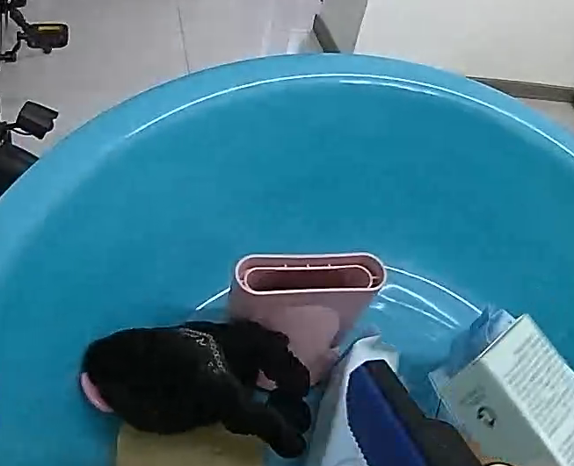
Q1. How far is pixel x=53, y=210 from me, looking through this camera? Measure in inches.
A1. It's 6.8 inches away.

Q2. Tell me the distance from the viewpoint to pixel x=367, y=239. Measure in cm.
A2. 28.3 centimetres from the camera.

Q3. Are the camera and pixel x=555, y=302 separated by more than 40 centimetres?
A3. no

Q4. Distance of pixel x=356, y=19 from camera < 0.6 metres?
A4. no

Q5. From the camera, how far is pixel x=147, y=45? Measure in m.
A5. Estimated at 1.570 metres.

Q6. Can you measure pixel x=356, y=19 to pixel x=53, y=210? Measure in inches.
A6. It comes to 55.5 inches.

